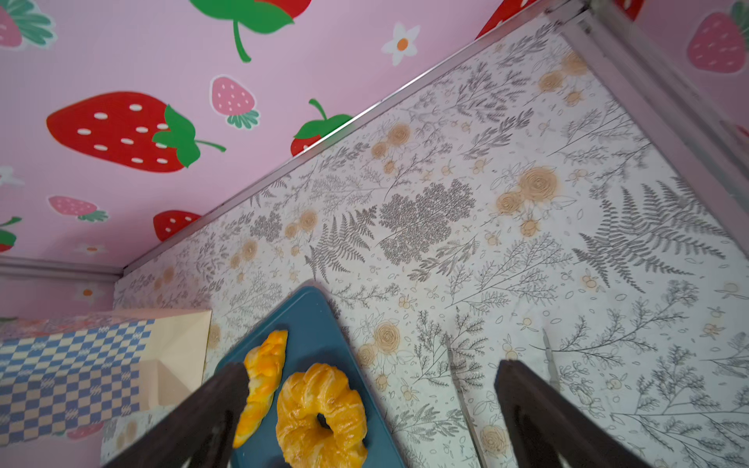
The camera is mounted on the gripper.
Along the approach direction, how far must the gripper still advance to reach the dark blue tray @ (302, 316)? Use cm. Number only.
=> 27.5
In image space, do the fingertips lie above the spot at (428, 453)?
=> yes
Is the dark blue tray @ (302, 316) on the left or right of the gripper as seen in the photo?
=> left
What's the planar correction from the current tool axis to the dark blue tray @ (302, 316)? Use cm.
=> left 11.5 and down 22.9
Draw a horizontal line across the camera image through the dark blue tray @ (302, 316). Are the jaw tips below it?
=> yes
